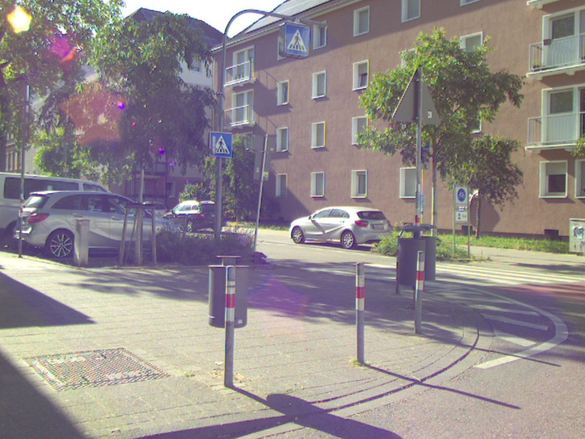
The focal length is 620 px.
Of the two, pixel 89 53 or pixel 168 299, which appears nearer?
pixel 168 299

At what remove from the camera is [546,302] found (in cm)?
965

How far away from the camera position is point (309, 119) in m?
36.7

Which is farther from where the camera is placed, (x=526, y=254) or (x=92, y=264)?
(x=526, y=254)

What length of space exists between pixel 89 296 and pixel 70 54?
47.0 feet

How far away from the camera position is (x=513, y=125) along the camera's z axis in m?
27.0

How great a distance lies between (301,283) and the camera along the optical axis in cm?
1039

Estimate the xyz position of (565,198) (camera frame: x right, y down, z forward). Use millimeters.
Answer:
(10298, -817, 25487)

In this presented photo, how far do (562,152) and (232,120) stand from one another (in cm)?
2218

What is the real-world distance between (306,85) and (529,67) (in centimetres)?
1394

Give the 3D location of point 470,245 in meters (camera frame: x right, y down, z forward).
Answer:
(5.97, 0.83, 22.38)

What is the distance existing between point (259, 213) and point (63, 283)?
31.7m

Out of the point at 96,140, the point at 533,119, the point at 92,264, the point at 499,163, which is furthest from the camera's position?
the point at 533,119

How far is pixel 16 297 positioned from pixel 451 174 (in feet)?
52.3

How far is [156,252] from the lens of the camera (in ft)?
45.5

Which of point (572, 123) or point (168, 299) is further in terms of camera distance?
point (572, 123)

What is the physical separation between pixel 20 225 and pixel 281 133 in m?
26.8

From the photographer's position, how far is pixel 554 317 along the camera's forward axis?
843 cm

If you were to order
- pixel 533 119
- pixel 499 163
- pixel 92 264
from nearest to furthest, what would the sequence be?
1. pixel 92 264
2. pixel 499 163
3. pixel 533 119

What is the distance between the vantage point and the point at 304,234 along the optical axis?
23.8 m

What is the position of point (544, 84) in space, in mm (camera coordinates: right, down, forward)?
(9816, -5168, 26022)

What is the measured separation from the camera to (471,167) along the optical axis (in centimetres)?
2487

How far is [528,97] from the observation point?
26.5 m
